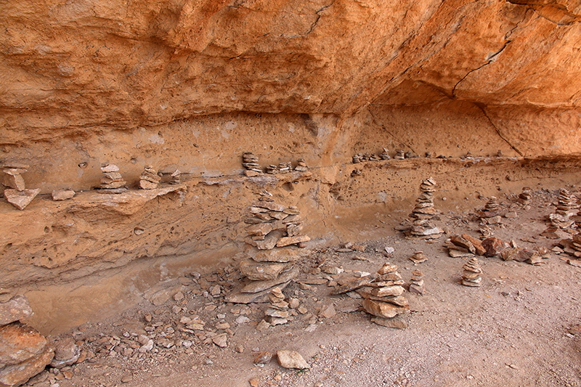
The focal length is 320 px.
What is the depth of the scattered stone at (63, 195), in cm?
375.8
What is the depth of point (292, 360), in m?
3.258
